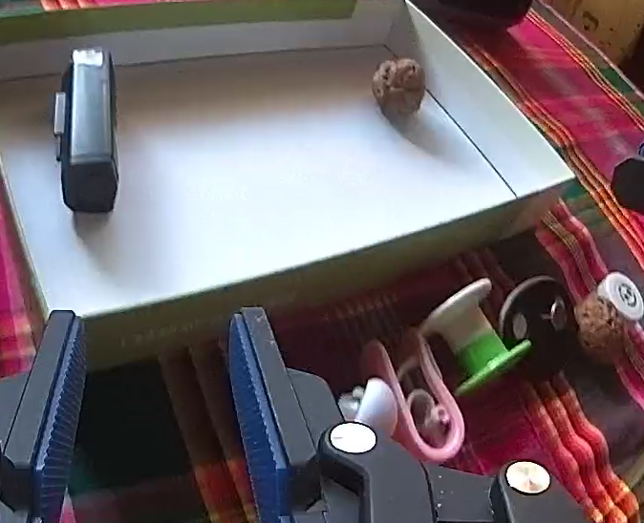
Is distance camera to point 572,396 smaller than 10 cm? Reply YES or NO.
NO

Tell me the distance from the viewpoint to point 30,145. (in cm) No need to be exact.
21 cm

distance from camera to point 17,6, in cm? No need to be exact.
25 cm

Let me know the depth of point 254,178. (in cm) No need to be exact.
24 cm

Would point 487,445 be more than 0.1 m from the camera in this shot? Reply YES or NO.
YES

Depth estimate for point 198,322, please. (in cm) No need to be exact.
17 cm

